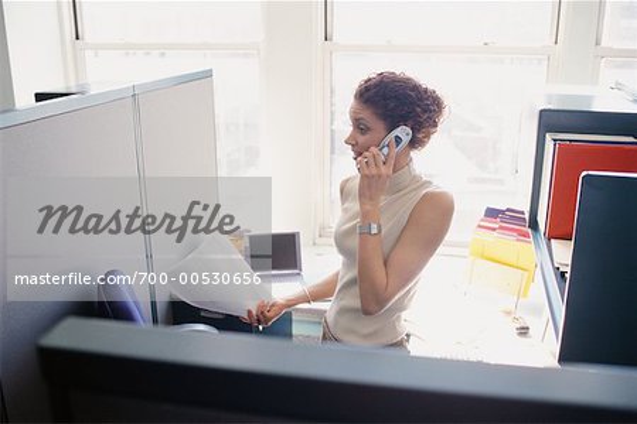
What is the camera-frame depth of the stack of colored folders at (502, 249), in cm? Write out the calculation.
Opposite edges: (521, 210), (521, 297)
Physical span parallel to the image plane ≈ 29.7 cm
Span in the image = 297 − 210 = 87 px
Focal length ≈ 580 px
Distance = focal length × physical span ÷ span in the image = 580 × 29.7 ÷ 87 = 198.0 cm
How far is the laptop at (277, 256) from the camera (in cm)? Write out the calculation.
Opposite edges: (246, 256), (301, 256)
Physical span parallel to the image plane ≈ 20.1 cm
Span in the image = 301 − 246 = 55 px
Distance = focal length × physical span ÷ span in the image = 580 × 20.1 ÷ 55 = 212.0 cm
